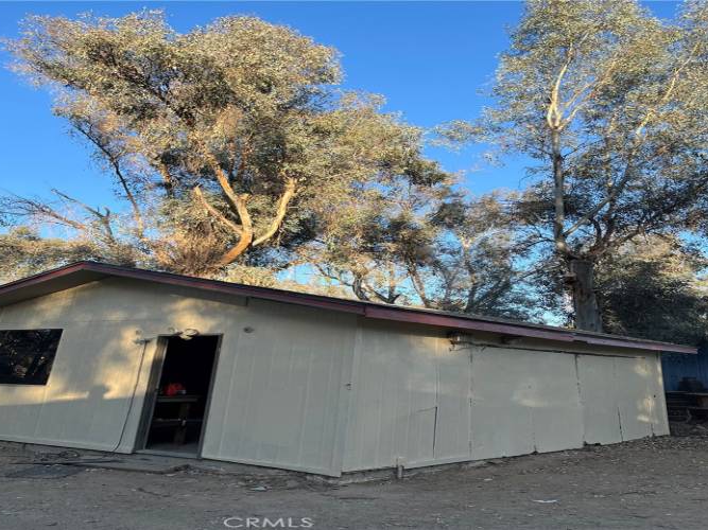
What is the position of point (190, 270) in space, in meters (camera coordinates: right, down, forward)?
(-5.11, 0.18, 15.74)

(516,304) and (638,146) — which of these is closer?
(638,146)

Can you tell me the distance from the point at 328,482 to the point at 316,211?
1247cm

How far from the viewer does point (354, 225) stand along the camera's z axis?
18094 millimetres

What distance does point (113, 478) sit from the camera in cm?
608

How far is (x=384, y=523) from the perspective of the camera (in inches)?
171

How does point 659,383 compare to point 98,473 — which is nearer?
point 98,473

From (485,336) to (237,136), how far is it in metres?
10.5

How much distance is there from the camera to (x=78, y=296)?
8917mm

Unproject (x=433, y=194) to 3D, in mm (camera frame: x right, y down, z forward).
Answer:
(3377, -2995, 21294)

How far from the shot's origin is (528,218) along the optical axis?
58.5ft

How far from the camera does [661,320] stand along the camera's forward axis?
667 inches

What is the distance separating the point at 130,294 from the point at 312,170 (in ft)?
26.3

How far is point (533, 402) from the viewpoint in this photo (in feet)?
27.3

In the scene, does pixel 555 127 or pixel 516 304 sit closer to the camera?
pixel 555 127

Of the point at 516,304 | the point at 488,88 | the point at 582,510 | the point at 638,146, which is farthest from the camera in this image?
the point at 516,304

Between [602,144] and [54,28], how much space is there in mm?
16265

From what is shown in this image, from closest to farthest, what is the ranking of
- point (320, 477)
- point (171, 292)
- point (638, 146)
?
point (320, 477), point (171, 292), point (638, 146)

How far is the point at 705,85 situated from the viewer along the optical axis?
1347cm

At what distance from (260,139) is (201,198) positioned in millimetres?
2704

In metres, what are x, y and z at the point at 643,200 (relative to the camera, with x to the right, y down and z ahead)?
(8.49, -1.88, 14.69)

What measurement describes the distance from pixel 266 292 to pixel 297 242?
492 inches

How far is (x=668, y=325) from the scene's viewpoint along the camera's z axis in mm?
16819
